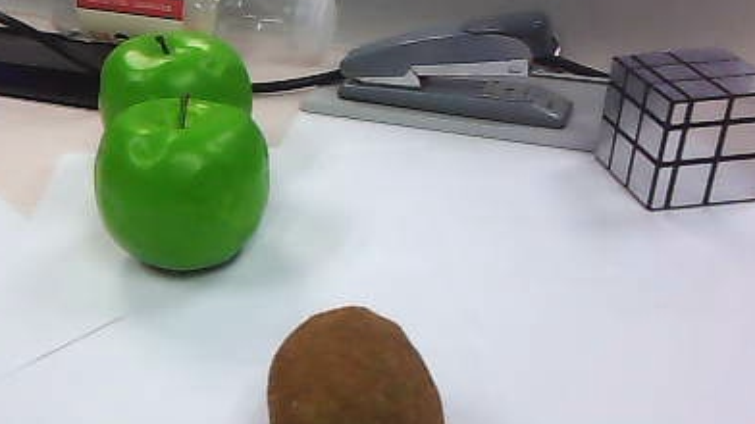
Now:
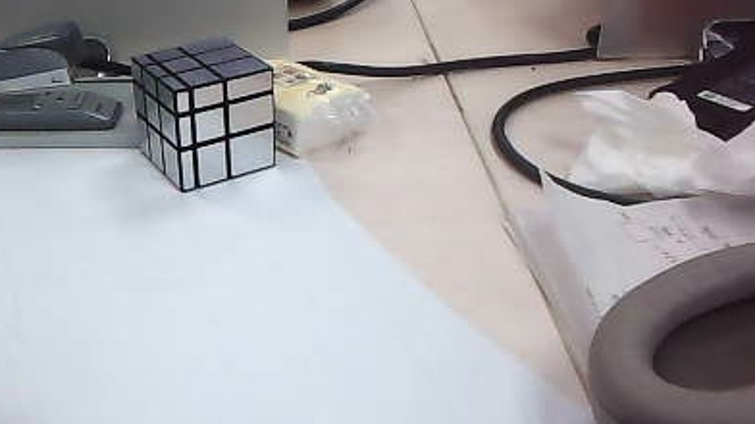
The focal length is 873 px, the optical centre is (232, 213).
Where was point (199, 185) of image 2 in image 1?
[669, 206]
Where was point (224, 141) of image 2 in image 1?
[711, 163]
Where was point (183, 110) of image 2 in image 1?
[677, 123]
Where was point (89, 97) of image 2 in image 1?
[541, 92]
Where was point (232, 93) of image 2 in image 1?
[736, 112]
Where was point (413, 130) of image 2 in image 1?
out of view
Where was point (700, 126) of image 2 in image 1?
out of view
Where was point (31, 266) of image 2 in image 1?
[485, 257]
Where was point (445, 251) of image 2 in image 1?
out of view
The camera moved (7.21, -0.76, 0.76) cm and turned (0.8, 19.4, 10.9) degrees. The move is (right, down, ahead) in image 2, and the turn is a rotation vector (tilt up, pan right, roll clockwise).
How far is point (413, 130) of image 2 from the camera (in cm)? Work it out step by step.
In image 1: out of view, so can't triangulate
Estimated depth: about 51.4 cm
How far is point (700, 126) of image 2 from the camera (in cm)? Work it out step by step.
In image 1: out of view, so can't triangulate
Estimated depth: about 45.8 cm
